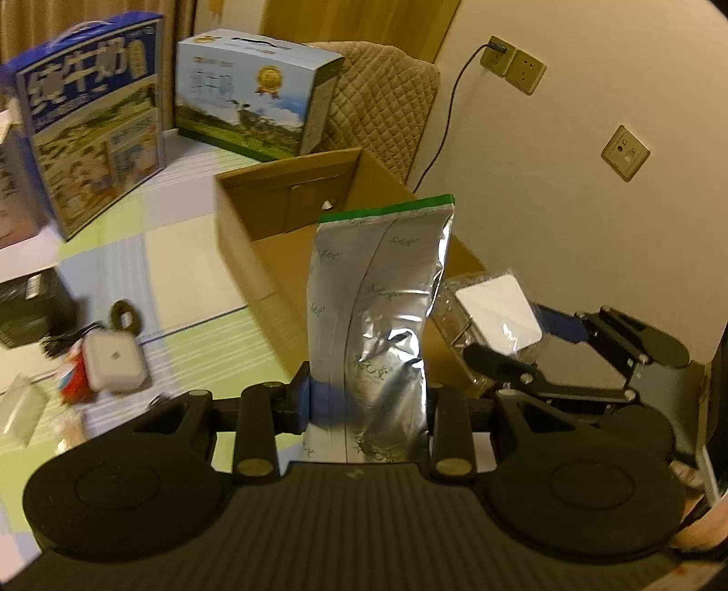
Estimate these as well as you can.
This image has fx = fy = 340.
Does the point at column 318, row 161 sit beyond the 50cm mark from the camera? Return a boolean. False
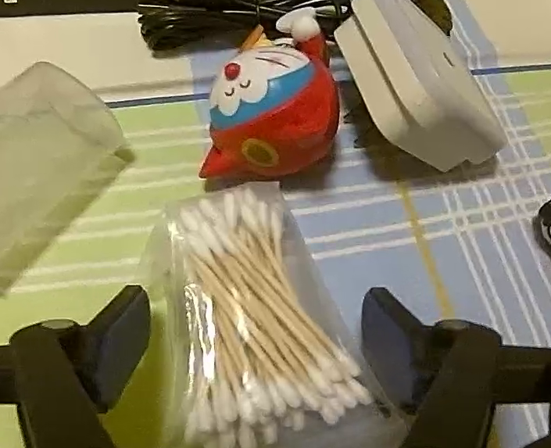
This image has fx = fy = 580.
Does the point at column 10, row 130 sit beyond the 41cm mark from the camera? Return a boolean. False
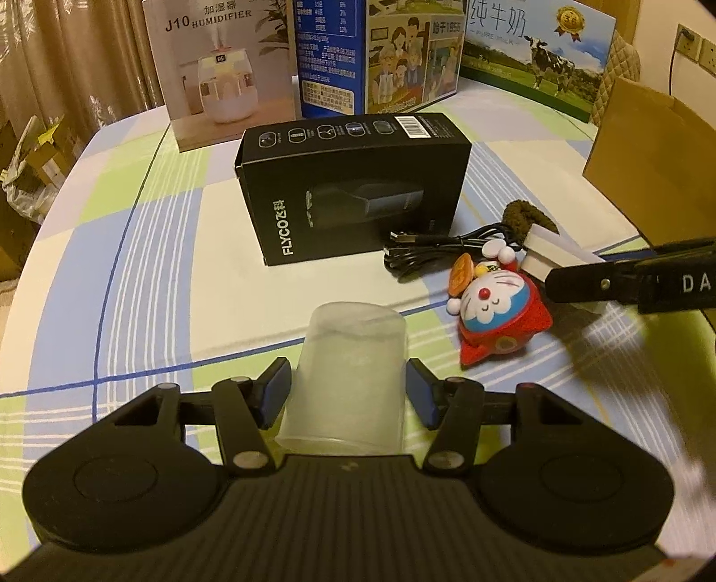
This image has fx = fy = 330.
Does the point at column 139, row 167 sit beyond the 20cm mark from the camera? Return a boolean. True
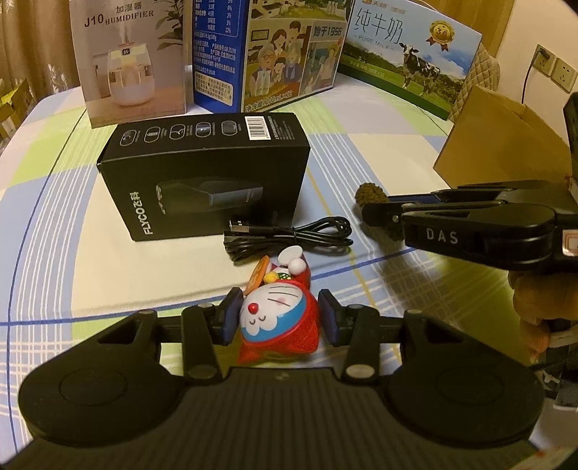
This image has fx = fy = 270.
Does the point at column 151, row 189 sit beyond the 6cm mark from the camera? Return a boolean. True
